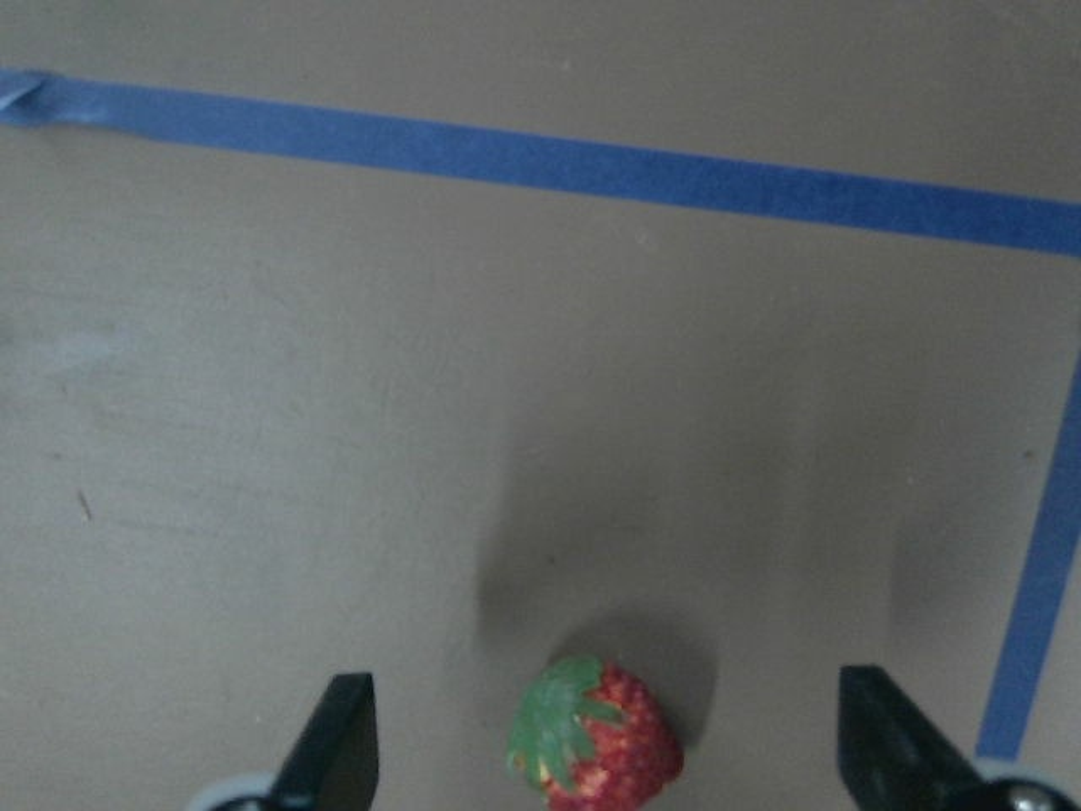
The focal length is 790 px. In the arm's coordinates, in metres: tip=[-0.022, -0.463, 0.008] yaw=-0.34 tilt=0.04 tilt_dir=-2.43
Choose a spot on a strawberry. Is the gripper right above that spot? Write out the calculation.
Strawberry: pixel (595, 744)
Spot straight below the gripper: (602, 690)
Offset right in the image ≈ -0.002 m
Offset up in the image ≈ -0.004 m
Image right, in the arm's axes = (cos(yaw), sin(yaw)) = (cos(-0.34), sin(-0.34)) = (0.943, -0.333)
Image up, in the arm's axes = (-sin(yaw), cos(yaw)) = (0.333, 0.943)
Move = offset right × image right + offset up × image up = -0.002 × (0.943, -0.333) + (-0.004) × (0.333, 0.943) = (-0.003, -0.003) m
New position = tip + move = (-0.022, -0.463) + (-0.003, -0.003) = (-0.025, -0.466) m
Distance to move = √((-0.003)² + (-0.003)²) = 0.004 m
Lined up (within 0.02 m)? 0.004 < 0.02, so yes
